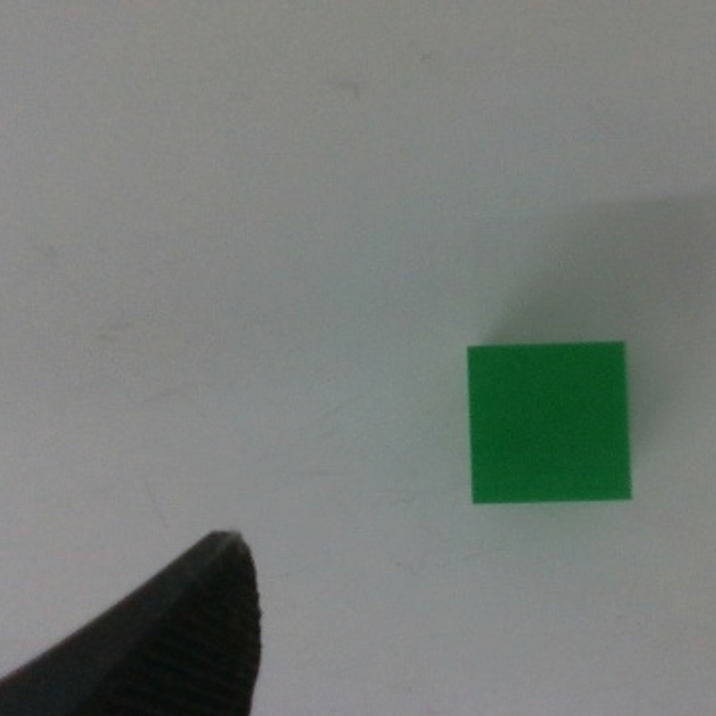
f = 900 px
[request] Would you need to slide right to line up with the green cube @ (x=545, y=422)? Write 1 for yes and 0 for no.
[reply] 1
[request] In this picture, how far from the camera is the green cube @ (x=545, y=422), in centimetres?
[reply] It's about 26.6cm away.
